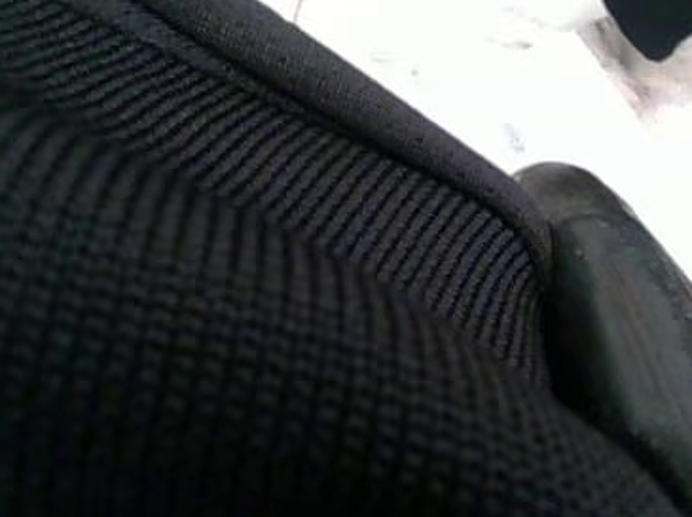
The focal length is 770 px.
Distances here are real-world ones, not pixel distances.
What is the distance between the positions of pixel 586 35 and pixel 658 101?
143 millimetres

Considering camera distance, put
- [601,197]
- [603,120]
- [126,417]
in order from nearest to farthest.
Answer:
[126,417] < [601,197] < [603,120]

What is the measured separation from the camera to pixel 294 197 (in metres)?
0.068

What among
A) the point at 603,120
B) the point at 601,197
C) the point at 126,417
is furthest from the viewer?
the point at 603,120

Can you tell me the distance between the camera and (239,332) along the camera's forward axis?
67 millimetres

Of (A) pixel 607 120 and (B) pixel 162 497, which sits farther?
(A) pixel 607 120

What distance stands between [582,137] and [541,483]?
0.964m

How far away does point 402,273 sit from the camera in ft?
0.222

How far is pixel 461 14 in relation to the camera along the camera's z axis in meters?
1.056

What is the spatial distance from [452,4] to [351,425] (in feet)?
3.536

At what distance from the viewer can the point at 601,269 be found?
73 mm

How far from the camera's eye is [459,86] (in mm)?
992

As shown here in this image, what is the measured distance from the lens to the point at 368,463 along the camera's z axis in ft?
0.220

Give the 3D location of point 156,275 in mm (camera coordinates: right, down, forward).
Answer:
(-16, 1, 66)

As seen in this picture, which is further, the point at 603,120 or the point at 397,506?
the point at 603,120

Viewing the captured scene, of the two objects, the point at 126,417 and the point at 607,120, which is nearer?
the point at 126,417

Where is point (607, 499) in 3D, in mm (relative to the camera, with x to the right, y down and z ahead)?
(24, 22, 71)

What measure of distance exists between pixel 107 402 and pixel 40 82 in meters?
0.028

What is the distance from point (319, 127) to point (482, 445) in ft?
0.109

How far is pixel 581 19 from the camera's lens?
42.42 inches

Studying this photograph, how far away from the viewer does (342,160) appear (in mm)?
71

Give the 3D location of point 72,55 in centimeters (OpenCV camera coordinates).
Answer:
(-2.4, -1.8, 6.7)
